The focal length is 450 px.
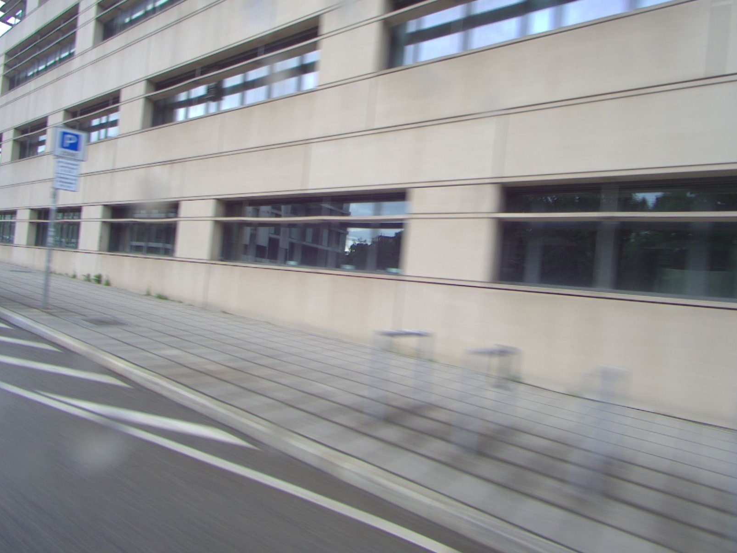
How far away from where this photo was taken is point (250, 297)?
11871mm

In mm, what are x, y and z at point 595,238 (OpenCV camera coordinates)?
(3790, -617, 7597)

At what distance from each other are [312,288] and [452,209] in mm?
3818

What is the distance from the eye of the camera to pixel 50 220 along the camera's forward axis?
74.7ft

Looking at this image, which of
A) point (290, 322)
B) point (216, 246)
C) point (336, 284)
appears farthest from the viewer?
point (216, 246)

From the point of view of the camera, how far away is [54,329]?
762cm

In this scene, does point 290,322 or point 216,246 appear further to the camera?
point 216,246

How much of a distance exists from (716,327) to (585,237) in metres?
2.28

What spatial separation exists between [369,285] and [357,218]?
1.45 meters

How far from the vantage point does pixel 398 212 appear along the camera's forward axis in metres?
9.84

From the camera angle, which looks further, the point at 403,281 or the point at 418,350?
the point at 403,281

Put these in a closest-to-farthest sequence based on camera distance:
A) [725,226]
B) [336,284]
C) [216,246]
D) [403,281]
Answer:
[725,226], [403,281], [336,284], [216,246]

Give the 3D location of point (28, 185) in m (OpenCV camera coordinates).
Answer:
(-16.68, -4.27, 22.47)

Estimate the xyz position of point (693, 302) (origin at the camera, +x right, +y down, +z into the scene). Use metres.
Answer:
(4.50, 0.35, 6.27)

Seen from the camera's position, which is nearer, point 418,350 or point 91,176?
point 418,350

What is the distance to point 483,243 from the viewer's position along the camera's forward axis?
814 centimetres

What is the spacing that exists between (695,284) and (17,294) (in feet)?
48.5

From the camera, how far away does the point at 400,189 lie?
9417 mm

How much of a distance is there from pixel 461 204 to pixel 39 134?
2295 cm

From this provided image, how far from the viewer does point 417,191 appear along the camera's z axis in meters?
9.07

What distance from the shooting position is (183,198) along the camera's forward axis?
14.2 m

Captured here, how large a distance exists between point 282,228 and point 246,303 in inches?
87.6

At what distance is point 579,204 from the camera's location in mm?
7757
